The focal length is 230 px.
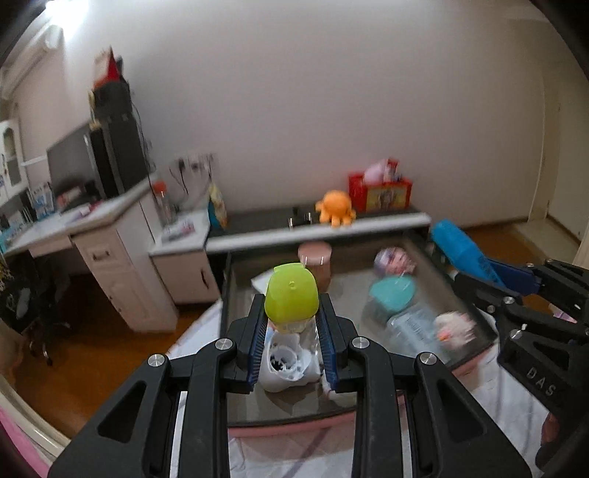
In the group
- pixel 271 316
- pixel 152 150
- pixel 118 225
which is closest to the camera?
pixel 271 316

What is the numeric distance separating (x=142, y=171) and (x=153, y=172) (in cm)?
10.4

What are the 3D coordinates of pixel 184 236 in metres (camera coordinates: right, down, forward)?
(-0.508, -0.026, 1.029)

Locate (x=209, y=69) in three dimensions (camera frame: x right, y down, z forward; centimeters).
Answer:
(-40.9, -88.8, 86.1)

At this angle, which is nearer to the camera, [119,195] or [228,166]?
[119,195]

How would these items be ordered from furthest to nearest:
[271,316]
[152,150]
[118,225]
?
[152,150] → [118,225] → [271,316]

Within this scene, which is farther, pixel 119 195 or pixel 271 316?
pixel 119 195

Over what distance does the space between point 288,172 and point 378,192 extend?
19.84 inches

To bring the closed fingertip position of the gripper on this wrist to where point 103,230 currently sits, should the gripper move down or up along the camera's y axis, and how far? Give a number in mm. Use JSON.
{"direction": "up", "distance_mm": 83}

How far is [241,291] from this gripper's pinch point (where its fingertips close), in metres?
0.20

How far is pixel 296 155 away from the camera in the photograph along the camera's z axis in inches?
46.35

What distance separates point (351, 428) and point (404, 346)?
9.7 centimetres

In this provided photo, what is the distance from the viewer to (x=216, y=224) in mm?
1121

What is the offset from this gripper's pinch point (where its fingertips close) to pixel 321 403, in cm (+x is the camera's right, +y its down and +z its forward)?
(3.2, 11.9, 4.5)

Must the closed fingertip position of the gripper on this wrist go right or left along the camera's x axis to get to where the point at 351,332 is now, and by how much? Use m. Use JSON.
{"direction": "right", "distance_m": 0.026}

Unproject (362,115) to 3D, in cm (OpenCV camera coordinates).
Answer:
(40.9, -71.2, 108.4)

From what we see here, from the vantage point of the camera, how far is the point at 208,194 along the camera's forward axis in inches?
42.93

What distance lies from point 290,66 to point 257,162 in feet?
1.87

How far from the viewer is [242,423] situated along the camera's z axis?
0.415 feet

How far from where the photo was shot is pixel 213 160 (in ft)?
3.71

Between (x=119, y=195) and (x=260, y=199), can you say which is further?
(x=260, y=199)

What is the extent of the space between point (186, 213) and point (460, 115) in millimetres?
1976

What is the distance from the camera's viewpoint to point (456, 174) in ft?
4.36

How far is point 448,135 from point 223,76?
4.850ft

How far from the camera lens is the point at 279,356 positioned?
0.18 m

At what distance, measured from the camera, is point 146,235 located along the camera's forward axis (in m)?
0.95

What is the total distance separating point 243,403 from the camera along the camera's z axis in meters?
0.18
